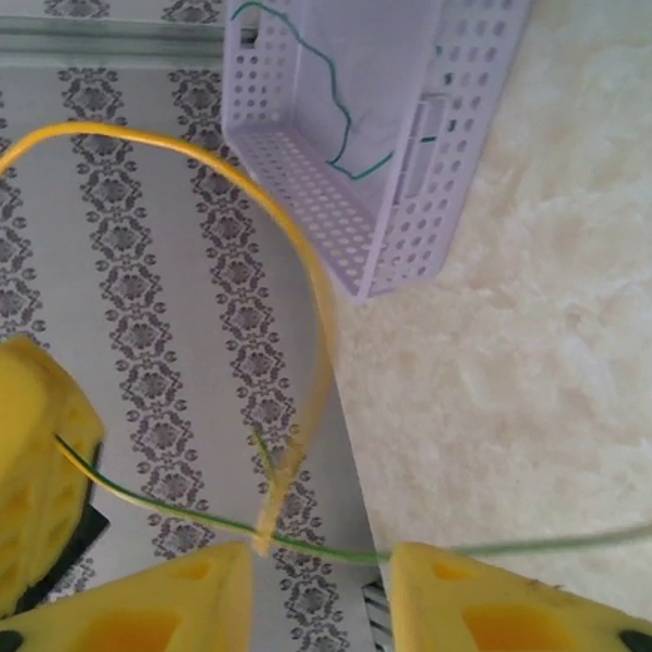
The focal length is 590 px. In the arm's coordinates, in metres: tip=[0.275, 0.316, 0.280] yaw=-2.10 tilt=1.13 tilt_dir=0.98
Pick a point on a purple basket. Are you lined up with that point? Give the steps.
Purple basket: pixel (409, 121)
Spot straight below the gripper: right of the picture
Gap right in the picture ≈ -0.252 m
Gap up in the picture ≈ 0.060 m
Picture right, in the arm's axes = (cos(yaw), sin(yaw)) = (cos(-2.10), sin(-2.10)) = (-0.505, -0.863)
Picture up, in the arm's axes = (-sin(yaw), cos(yaw)) = (0.863, -0.505)
Move = gap right × picture right + gap up × picture up = -0.252 × (-0.505, -0.863) + 0.060 × (0.863, -0.505) = (0.179, 0.187) m
Target = tip + move = (0.275, 0.316) + (0.179, 0.187) = (0.454, 0.503) m
Distance to move = √(0.179² + 0.187²) = 0.259 m
Lined up (within 0.02 m)? 0.259 ≥ 0.02, so no
